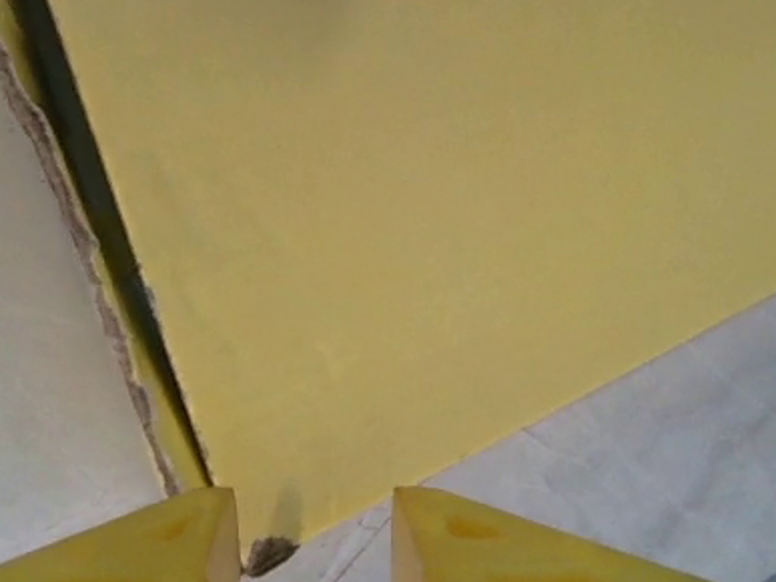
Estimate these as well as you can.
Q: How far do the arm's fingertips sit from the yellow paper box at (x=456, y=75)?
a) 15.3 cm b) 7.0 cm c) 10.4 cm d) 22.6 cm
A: b
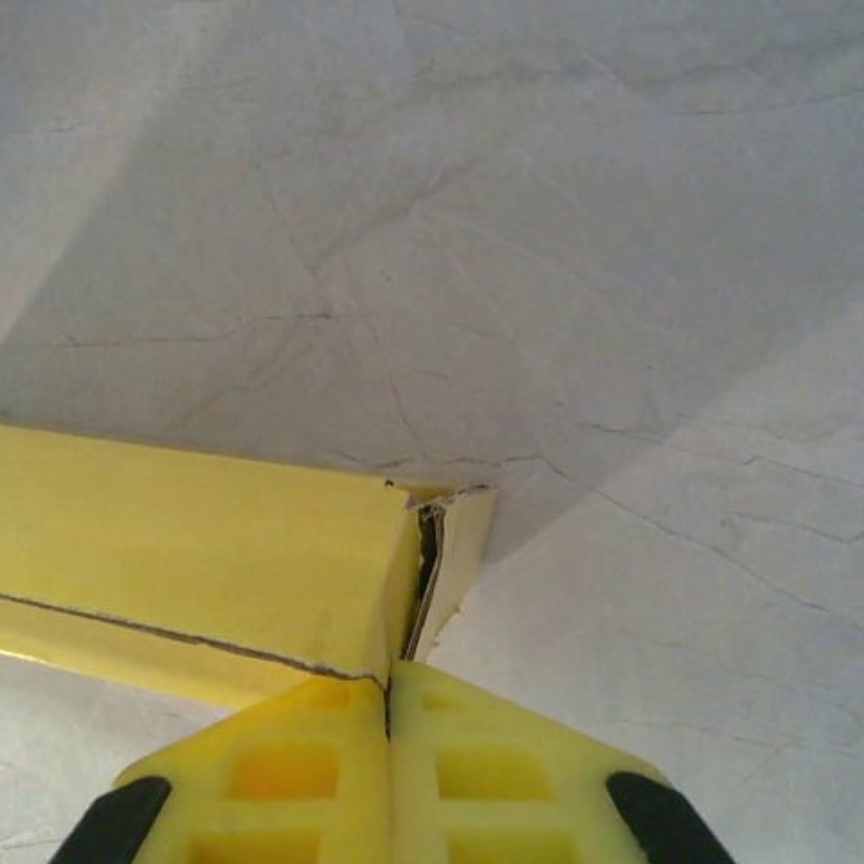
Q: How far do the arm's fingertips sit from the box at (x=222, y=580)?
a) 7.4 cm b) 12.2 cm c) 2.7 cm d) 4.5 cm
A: c
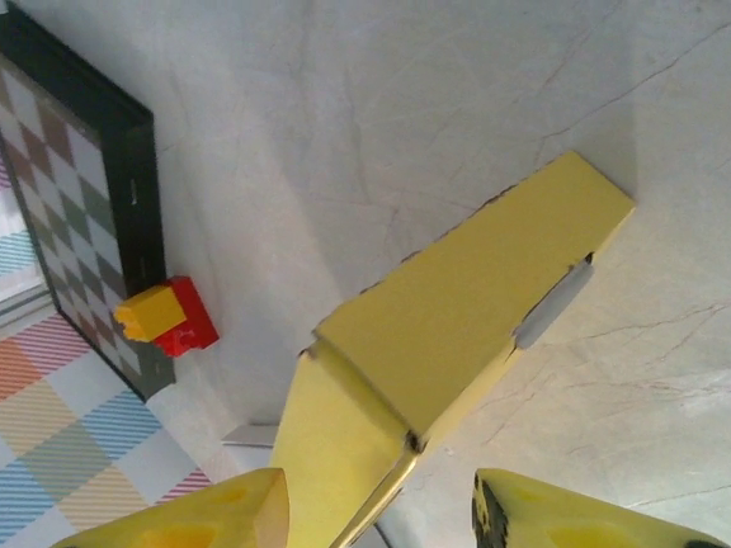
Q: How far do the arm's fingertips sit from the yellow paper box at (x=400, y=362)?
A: 2.6 cm.
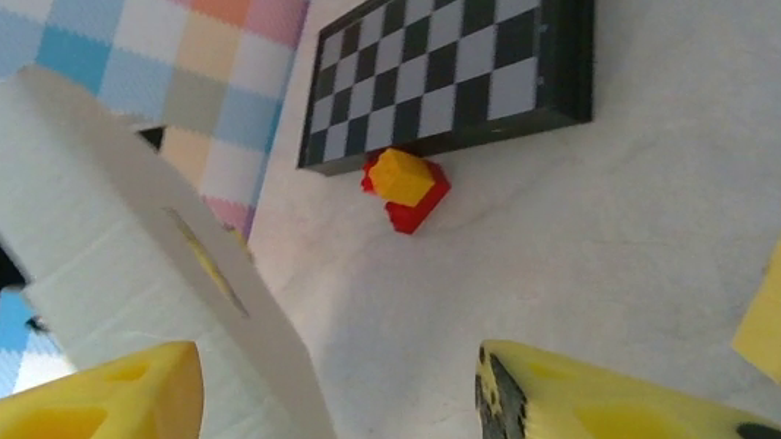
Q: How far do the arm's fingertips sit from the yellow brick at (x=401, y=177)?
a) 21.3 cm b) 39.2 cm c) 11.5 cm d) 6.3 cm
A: b
